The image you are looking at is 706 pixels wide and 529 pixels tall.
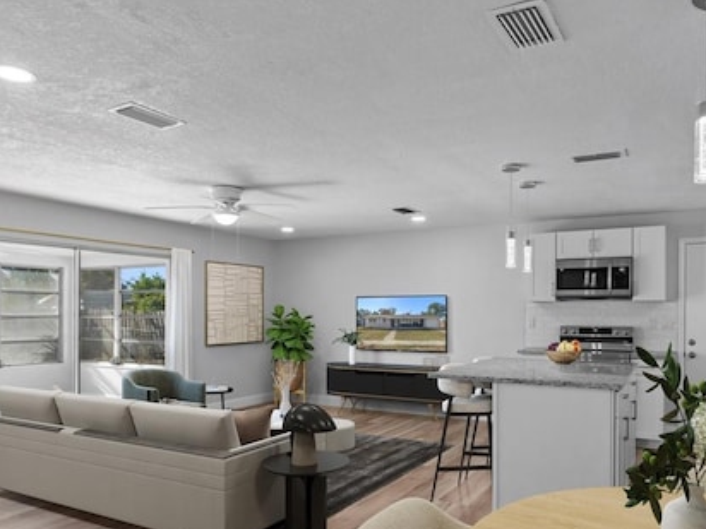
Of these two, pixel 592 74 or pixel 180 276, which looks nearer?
pixel 592 74

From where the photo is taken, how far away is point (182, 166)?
4.39 meters

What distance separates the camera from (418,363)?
755 centimetres

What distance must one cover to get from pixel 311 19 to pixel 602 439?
8.32 feet

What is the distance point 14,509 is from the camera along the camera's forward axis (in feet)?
12.8

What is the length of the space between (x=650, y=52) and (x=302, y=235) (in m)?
6.24

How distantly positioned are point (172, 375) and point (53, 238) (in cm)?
180

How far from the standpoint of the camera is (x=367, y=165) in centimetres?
429

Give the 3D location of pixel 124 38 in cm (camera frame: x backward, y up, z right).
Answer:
(-238, 89, -90)

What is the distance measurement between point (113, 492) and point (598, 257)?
16.8 ft

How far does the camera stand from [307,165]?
431 centimetres

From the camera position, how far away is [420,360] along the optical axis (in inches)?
298

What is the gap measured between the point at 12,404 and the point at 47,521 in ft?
3.12

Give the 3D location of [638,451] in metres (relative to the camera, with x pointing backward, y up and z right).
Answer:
(-5.47, -1.87, 2.86)

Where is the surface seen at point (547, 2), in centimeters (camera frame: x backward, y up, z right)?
(-201, 90, 67)

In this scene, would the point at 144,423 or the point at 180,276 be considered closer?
the point at 144,423

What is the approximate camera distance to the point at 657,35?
7.26ft

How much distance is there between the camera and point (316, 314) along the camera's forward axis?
848 cm

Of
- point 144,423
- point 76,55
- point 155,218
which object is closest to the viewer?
point 76,55

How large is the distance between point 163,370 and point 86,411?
239 centimetres

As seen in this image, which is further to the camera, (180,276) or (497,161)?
(180,276)

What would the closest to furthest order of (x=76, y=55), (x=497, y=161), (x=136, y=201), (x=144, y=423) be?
(x=76, y=55), (x=144, y=423), (x=497, y=161), (x=136, y=201)

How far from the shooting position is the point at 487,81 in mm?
2704
